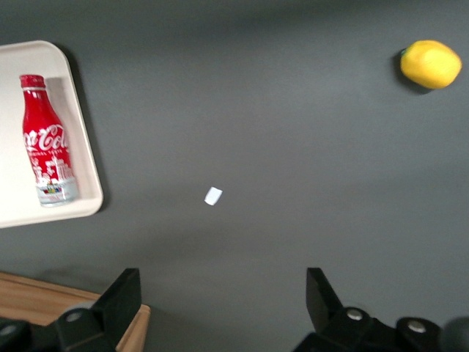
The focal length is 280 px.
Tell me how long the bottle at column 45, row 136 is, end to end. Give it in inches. 7.4 in
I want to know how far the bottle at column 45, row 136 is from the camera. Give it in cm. 39.7 cm
